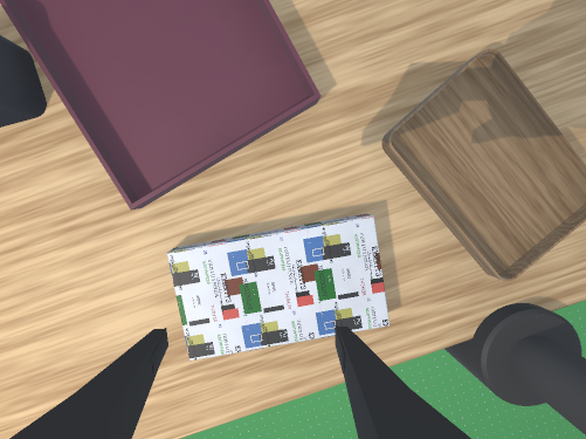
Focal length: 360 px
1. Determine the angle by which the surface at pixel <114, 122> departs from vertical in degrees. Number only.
90
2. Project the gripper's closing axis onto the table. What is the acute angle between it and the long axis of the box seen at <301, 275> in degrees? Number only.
9
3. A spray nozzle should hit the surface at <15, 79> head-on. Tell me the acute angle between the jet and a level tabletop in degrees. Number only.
0
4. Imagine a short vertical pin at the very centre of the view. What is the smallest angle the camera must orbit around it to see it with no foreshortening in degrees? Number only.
84
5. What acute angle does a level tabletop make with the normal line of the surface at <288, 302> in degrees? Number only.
90
